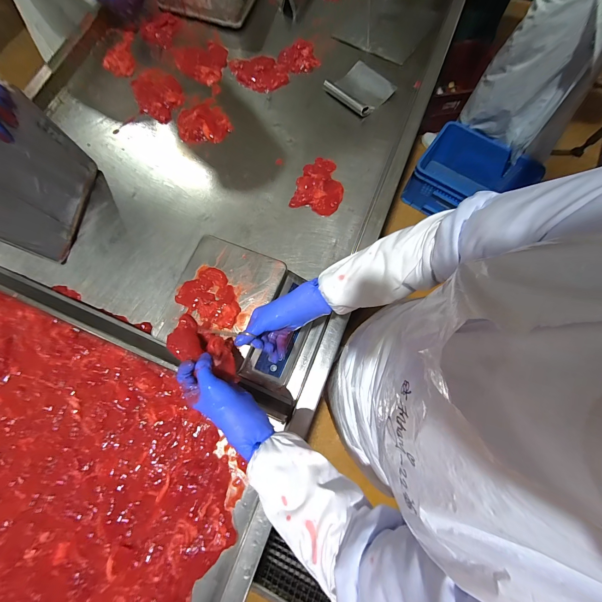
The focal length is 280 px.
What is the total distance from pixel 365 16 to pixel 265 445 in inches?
46.15

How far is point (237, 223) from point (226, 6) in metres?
0.698

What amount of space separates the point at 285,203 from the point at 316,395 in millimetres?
462

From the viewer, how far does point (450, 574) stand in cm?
17.7

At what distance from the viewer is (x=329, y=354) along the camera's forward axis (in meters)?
0.568

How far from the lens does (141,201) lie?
72.7 cm

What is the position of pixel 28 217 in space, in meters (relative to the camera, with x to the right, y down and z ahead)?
(-0.585, -0.179, 0.596)

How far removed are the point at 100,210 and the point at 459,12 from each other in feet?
4.015

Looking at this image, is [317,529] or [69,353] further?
[69,353]

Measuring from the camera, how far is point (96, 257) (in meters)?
0.693

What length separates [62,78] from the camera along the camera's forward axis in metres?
0.811

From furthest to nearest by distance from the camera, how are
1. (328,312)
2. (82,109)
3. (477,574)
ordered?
(82,109) > (328,312) > (477,574)

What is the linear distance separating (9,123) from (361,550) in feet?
2.948

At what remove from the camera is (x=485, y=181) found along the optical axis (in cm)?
145.0

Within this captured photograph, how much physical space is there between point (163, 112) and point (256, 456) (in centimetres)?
90.3

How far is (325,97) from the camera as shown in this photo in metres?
0.780

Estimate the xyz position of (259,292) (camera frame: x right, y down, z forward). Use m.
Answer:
(-0.077, -0.016, 0.515)

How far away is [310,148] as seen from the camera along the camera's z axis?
28.94 inches

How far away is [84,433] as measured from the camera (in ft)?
1.772

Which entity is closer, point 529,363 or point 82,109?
point 529,363

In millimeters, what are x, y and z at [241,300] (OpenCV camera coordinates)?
(-109, 0, 512)

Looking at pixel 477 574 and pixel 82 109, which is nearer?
pixel 477 574

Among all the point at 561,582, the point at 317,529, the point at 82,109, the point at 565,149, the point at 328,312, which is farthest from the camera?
the point at 565,149
